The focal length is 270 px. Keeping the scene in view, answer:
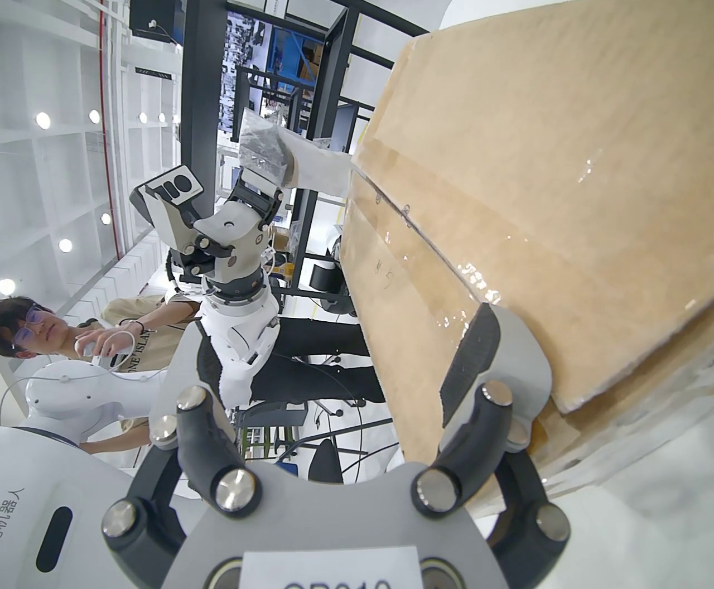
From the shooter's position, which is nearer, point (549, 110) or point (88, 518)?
point (549, 110)

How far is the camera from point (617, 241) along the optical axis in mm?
67

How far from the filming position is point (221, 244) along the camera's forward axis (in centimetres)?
23.7

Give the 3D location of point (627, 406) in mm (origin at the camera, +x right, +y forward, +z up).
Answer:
(67, 62, -28)

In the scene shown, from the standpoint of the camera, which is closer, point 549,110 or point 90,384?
point 549,110

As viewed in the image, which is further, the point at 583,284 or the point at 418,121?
the point at 418,121

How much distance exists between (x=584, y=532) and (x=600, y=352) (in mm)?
259

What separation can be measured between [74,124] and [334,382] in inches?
200.27

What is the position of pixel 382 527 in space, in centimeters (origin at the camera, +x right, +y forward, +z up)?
(0.6, 5.1, -4.5)

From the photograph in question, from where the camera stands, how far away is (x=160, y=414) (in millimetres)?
75

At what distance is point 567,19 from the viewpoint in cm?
9.4

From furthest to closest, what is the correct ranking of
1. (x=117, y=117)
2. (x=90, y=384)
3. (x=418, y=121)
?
(x=117, y=117) → (x=90, y=384) → (x=418, y=121)

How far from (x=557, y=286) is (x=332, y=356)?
102.8 centimetres

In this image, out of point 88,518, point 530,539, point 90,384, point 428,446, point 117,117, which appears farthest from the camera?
point 117,117

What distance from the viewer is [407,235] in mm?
182

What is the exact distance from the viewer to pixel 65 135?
3203 millimetres

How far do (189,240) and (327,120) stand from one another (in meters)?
0.609

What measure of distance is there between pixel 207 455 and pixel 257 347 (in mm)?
334

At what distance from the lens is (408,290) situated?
0.583 feet

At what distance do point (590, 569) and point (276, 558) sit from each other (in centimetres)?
30.6

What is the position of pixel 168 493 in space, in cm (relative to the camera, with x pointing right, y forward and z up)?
(-4.7, 6.6, -5.1)

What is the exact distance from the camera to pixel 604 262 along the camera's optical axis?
69mm

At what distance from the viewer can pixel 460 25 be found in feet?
0.533
